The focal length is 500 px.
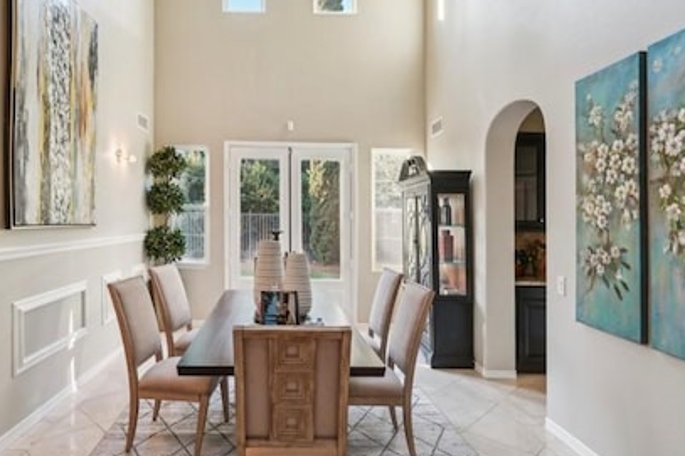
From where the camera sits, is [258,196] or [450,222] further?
[258,196]

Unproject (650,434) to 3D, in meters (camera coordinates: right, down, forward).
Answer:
(1.47, 1.00, 2.61)

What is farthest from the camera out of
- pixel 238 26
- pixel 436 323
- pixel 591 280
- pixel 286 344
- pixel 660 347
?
pixel 238 26

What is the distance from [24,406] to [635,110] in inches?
156

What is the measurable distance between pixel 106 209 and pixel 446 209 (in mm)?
3253

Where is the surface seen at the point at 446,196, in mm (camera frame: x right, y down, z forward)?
(972, -305, 4925)

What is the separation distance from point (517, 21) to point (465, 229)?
1816 mm

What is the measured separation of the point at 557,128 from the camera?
344cm

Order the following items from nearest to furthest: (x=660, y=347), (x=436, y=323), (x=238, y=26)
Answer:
(x=660, y=347) < (x=436, y=323) < (x=238, y=26)

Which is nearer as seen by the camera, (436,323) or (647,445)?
(647,445)

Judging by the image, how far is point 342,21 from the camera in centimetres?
652

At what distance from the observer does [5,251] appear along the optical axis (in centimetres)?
282

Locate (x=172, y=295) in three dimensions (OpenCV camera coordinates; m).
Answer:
(-1.30, 0.51, 3.68)

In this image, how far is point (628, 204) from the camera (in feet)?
8.92

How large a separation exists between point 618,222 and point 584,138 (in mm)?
574

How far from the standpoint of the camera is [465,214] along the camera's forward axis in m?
4.86

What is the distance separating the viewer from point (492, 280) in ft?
15.0

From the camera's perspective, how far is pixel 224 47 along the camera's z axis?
6310 millimetres

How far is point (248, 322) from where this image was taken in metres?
2.90

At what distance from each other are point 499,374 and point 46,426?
364 cm

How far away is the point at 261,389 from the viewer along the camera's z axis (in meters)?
1.94

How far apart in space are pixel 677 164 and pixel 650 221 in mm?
316
